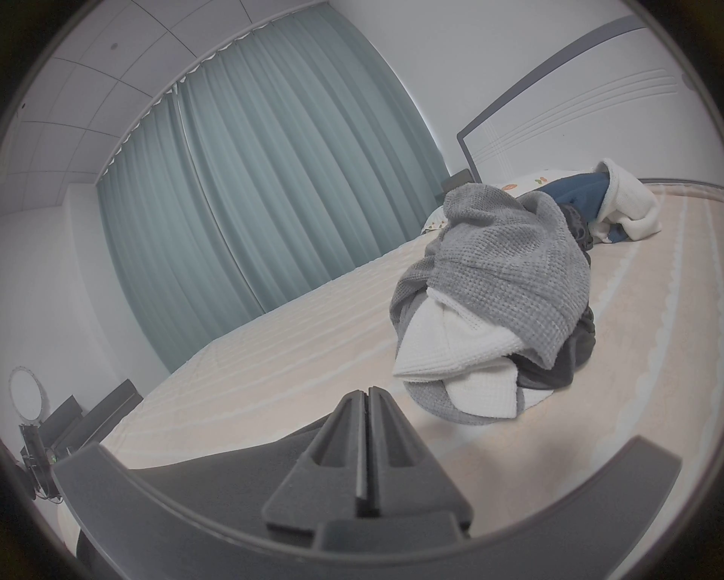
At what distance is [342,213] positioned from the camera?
1274 millimetres

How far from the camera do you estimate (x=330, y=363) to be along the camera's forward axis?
273mm

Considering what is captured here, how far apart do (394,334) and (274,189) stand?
4.413ft

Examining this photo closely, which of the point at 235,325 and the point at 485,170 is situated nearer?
the point at 485,170

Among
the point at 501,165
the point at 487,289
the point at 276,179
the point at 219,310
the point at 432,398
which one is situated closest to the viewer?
the point at 487,289

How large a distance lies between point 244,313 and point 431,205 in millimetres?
1670

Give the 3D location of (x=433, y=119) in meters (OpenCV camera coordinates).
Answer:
(0.506, -1.197, 1.059)

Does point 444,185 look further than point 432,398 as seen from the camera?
Yes

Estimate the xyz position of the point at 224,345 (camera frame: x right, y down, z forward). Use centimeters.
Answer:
(-64.7, 26.0, 78.8)

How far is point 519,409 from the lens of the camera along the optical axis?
95 millimetres

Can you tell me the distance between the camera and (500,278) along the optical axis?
0.293 ft

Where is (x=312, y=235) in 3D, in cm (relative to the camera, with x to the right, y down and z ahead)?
(-33.4, -37.5, 129.0)

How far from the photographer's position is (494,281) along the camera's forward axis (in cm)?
9.2

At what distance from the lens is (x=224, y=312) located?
1.395 meters

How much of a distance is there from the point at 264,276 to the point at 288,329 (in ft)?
3.166

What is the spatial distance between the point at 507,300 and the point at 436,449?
0.355ft

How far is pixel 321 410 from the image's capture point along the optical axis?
0.623ft

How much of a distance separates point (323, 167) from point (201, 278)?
1270 millimetres

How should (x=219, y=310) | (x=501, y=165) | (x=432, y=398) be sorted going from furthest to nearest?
(x=219, y=310)
(x=501, y=165)
(x=432, y=398)

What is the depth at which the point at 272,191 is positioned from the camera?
1.184 m

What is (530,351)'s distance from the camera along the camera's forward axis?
0.080m

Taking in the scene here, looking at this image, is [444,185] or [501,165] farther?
[444,185]

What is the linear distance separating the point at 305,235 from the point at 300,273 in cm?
26.9
